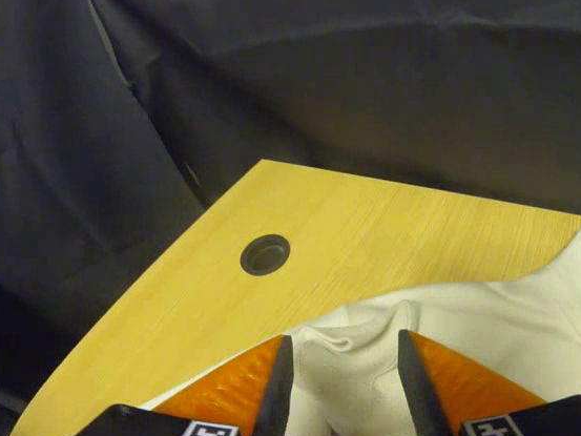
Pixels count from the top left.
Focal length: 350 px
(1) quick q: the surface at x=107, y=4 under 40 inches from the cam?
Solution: Yes
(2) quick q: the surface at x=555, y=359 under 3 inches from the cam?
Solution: No
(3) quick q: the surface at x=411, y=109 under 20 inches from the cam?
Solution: Yes
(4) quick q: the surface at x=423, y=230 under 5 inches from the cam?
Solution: No
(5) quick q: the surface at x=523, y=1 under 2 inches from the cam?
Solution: No
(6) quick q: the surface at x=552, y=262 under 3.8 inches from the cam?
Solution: No
